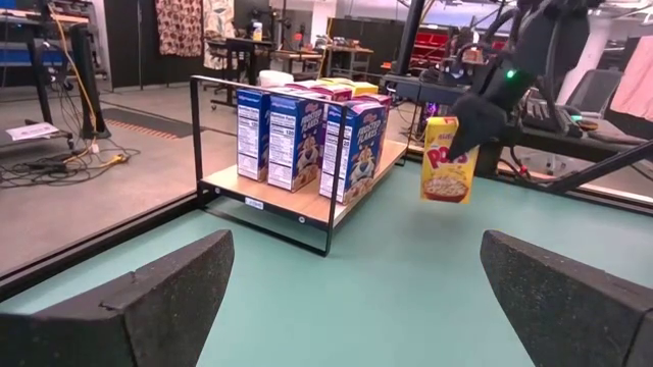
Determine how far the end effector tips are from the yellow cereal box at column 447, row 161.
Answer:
0.387 meters.
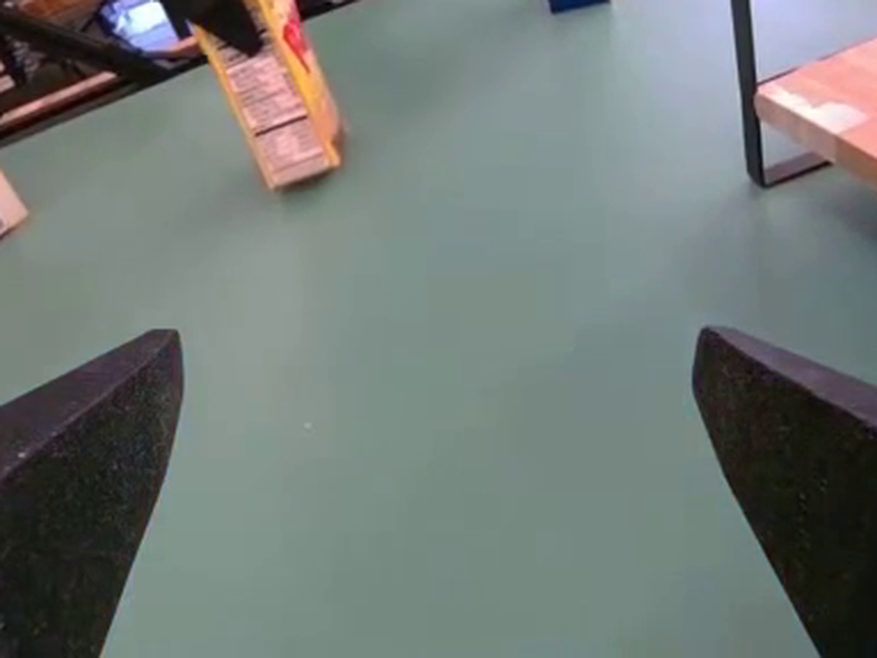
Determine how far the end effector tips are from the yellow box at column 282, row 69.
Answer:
0.318 meters.
